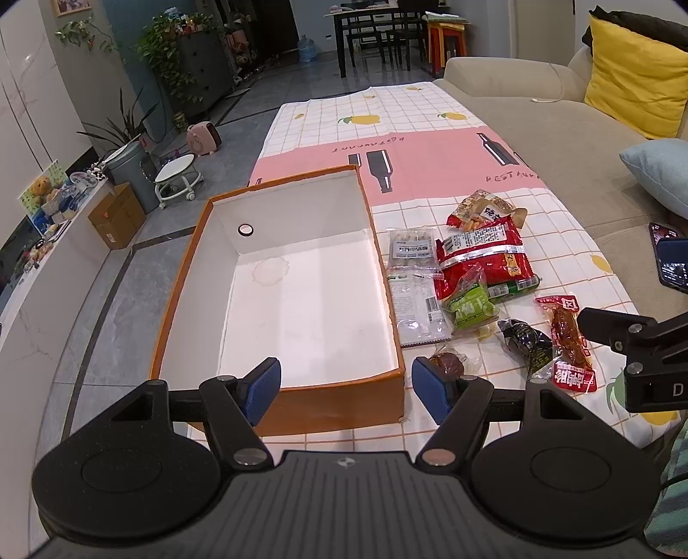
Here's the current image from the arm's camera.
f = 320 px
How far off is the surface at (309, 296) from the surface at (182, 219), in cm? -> approximately 128.6 centimeters
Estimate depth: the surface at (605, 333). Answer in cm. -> approximately 11.9 centimeters
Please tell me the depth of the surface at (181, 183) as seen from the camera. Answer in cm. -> approximately 149.3 centimeters
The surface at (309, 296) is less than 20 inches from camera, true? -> yes
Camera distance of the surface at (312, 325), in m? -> approximately 0.384 meters
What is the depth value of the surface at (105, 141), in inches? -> approximately 60.7 inches
